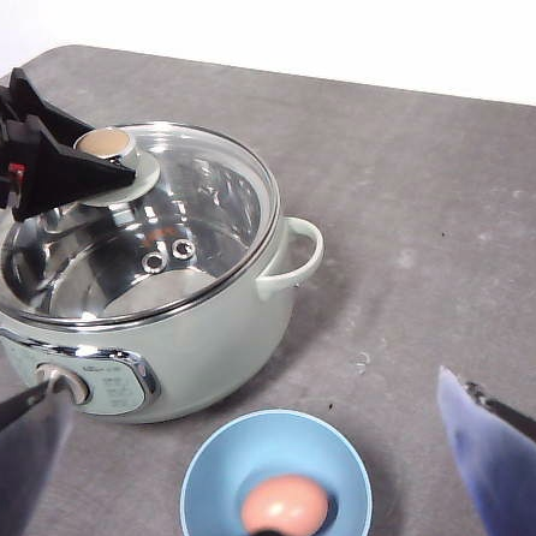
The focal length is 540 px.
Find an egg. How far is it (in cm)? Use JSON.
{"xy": [284, 504], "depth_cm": 35.6}
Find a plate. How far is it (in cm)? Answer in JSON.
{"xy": [208, 482], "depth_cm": 37.0}
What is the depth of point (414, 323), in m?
0.495
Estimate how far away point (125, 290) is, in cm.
52.0
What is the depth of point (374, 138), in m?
0.708
